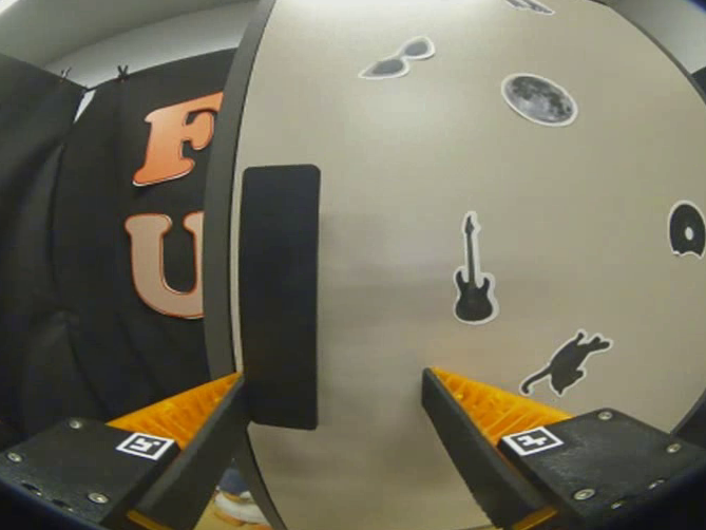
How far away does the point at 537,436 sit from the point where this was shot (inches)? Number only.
2.7
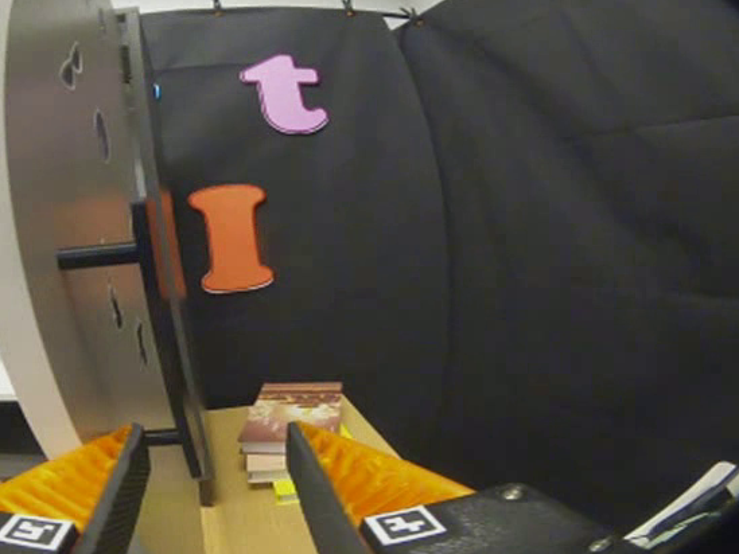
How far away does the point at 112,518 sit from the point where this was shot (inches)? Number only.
2.7
